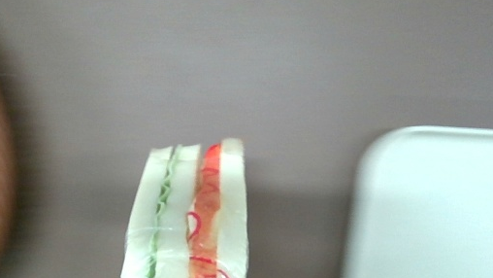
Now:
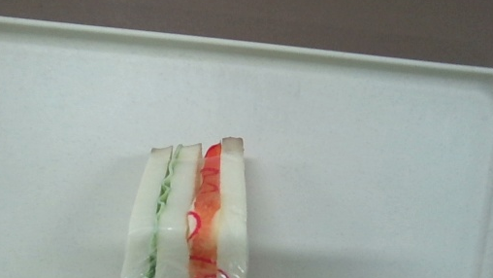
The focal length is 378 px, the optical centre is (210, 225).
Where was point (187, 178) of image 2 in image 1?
moved
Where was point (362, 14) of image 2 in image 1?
out of view
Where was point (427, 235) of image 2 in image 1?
out of view
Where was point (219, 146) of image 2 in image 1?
moved
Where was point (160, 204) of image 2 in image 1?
moved
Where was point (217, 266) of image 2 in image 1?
moved
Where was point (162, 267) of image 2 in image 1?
moved
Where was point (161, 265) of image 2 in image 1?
moved
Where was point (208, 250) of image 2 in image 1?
moved
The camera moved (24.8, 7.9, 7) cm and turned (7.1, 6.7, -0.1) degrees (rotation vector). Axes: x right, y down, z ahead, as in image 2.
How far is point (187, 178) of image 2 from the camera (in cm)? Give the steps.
Match in image 1: it moved, so can't triangulate
Depth by eye ≈ 15.4 cm
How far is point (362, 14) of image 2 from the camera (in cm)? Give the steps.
Match in image 1: out of view, so can't triangulate
Depth by eye ≈ 22.5 cm
